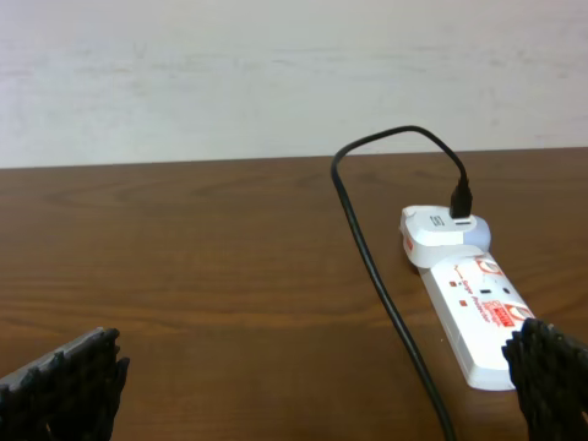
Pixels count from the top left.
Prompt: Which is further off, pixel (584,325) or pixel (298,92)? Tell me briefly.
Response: Farther: pixel (298,92)

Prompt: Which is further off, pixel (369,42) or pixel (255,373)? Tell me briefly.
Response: Farther: pixel (369,42)

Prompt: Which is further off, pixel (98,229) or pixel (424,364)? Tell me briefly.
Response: Farther: pixel (98,229)

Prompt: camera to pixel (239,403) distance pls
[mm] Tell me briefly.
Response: The camera is 269 millimetres from pixel (239,403).

